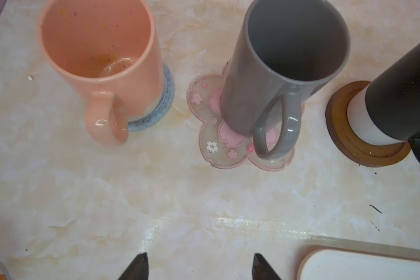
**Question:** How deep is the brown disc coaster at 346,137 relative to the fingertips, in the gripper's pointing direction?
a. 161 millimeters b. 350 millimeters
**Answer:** a

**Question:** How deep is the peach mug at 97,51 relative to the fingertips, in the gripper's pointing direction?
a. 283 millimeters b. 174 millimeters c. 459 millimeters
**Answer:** b

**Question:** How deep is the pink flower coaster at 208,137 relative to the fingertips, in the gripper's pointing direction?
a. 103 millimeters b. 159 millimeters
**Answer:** b

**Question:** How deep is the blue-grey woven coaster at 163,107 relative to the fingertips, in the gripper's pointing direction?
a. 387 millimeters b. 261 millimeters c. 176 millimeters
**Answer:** c

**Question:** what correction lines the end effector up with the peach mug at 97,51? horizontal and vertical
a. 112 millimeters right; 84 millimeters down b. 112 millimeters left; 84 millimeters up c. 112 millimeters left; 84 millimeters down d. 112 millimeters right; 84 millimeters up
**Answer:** b

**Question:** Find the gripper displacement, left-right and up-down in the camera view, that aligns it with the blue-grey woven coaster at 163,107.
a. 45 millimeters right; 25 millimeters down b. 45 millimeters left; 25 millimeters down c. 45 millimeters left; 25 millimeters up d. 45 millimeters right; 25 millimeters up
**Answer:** c

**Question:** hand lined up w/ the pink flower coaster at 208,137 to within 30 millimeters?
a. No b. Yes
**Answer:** b

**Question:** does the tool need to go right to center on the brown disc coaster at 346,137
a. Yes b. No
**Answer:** a

